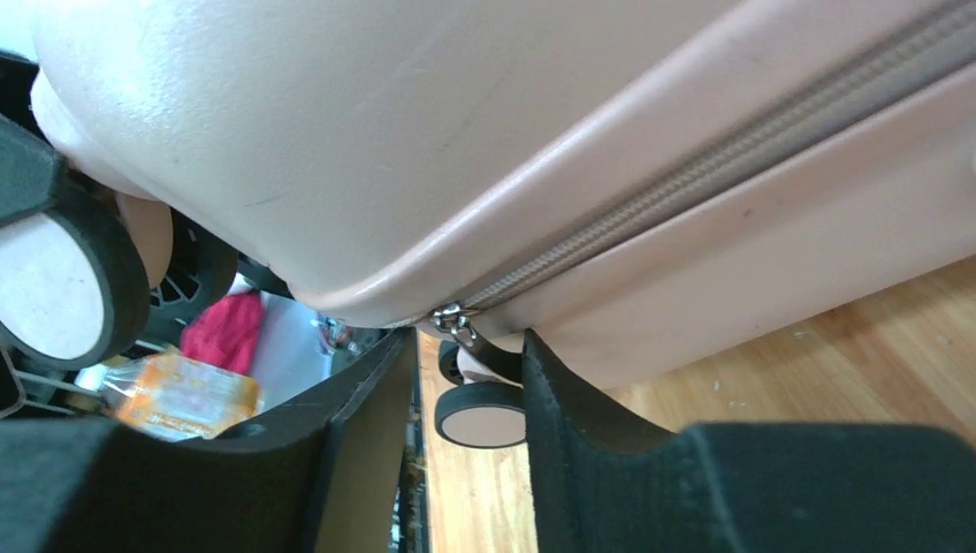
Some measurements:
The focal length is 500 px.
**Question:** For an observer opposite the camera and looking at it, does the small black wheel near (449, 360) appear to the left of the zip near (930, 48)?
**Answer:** No

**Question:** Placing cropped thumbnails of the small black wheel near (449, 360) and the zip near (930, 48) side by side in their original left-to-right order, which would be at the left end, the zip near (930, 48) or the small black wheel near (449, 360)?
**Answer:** The small black wheel

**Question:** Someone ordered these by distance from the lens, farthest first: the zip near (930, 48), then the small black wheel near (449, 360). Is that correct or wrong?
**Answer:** Wrong

